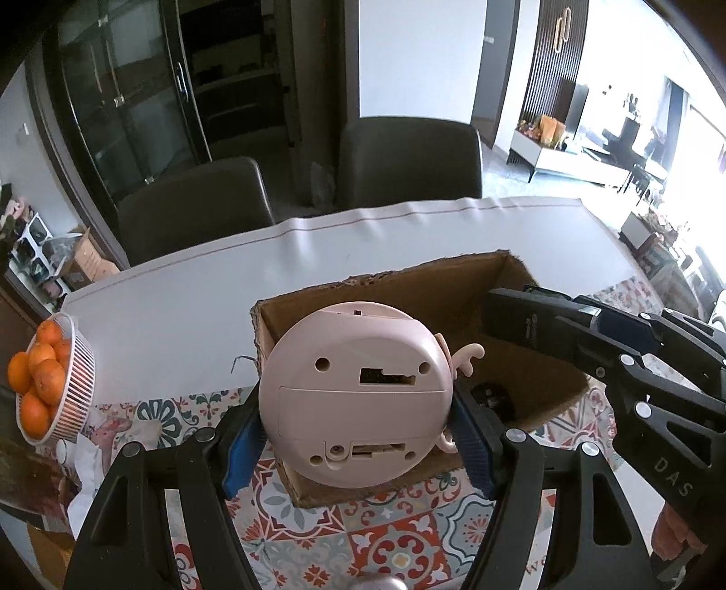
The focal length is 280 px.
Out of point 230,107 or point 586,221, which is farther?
point 230,107

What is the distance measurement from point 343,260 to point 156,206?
412 millimetres

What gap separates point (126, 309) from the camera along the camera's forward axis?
380mm

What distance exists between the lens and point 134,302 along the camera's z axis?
0.388 meters

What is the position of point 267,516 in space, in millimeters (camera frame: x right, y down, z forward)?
(-100, 225, 228)

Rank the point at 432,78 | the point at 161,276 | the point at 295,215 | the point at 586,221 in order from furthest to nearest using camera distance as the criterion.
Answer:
the point at 295,215 → the point at 432,78 → the point at 586,221 → the point at 161,276

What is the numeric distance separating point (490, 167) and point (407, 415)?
8.827 ft

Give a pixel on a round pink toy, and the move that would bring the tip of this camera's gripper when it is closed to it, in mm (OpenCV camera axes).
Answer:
(356, 393), offset (-1, -9, -48)

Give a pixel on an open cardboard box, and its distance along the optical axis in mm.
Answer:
(503,274), 245 mm

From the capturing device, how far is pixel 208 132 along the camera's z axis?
88.25 inches

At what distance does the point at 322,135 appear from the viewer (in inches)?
49.69

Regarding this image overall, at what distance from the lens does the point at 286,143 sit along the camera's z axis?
2272 mm

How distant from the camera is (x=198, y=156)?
103.4 centimetres

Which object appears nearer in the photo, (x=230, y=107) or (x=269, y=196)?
(x=269, y=196)

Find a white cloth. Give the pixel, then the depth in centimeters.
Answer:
[182, 309], 38.0 centimeters

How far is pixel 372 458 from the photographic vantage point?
85mm

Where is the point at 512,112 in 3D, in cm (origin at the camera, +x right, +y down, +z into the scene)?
(143.0, -183.9, 183.7)

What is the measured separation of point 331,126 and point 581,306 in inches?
58.55

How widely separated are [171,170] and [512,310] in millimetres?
1550

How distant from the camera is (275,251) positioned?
0.444 meters
